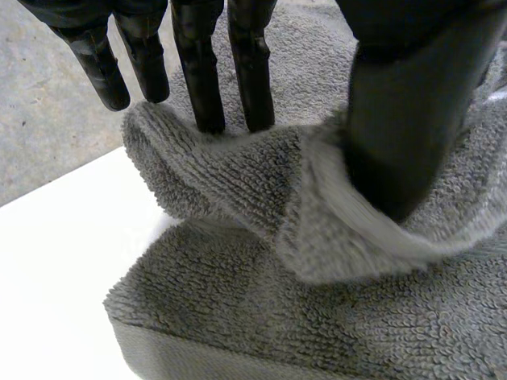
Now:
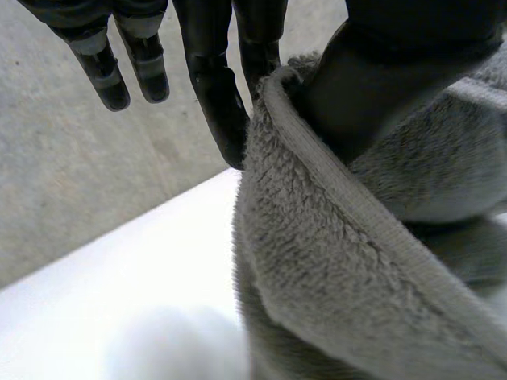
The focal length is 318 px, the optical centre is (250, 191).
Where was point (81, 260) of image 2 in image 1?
[65, 183]
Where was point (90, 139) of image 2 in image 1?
[69, 51]
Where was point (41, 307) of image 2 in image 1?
[12, 223]
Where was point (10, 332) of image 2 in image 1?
out of view
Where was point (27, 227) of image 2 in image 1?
[10, 148]
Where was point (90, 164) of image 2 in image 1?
[72, 80]
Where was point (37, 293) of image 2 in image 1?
[16, 212]
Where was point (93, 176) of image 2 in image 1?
[77, 94]
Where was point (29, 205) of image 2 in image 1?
[8, 124]
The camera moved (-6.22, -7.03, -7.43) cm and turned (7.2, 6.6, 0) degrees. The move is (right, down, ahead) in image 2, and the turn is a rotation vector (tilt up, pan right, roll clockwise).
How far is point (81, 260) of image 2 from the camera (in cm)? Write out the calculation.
In image 1: (65, 183)
Lens distortion: small
Without the rotation = (65, 183) rotated by (-7.2, -6.6, 0) degrees = (11, 224)
Shift in x = 11 - 81 = -70 px
Pixels from centre = 11 - 250 = -239 px
Depth = (focal length * move right - pixels from centre * move ahead) / shift = (318 * (-6.22) - (-239) * (-7.43)) / (-70) = (-1977.96 - 1775.77) / (-70) = -3753.73 / (-70) = 53.6 cm
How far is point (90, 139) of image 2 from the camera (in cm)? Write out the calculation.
In image 1: (69, 51)
Lens distortion: small
Without the rotation = (69, 51) rotated by (-7.2, -6.6, 0) degrees = (27, 88)
Shift in x = 27 - 90 = -63 px
Pixels from centre = 27 - 250 = -223 px
Depth = (focal length * move right - pixels from centre * move ahead) / shift = (318 * (-6.22) - (-223) * (-7.43)) / (-63) = (-1977.96 - 1656.89) / (-63) = -3634.85 / (-63) = 57.7 cm
